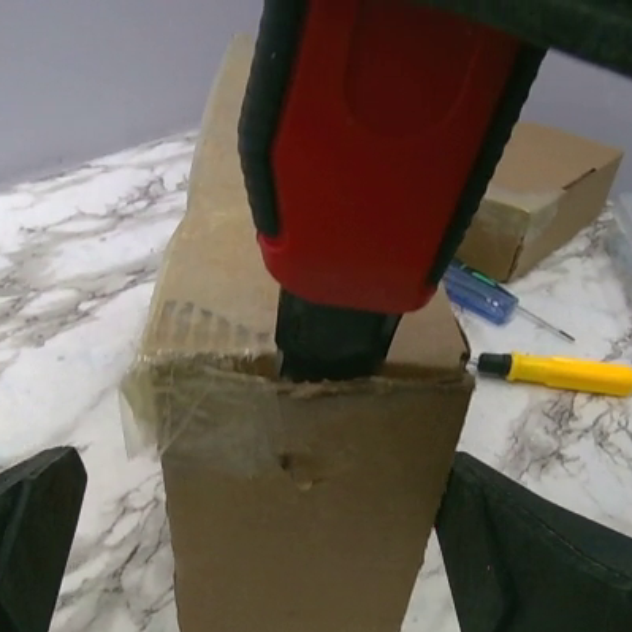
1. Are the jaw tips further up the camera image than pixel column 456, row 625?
Yes.
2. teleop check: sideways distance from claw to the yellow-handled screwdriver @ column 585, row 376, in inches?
Approximately 7.8in right.
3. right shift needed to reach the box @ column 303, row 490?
yes
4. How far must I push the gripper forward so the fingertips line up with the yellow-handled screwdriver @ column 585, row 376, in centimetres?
17.6cm.
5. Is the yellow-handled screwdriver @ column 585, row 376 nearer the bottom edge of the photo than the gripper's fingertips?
No.
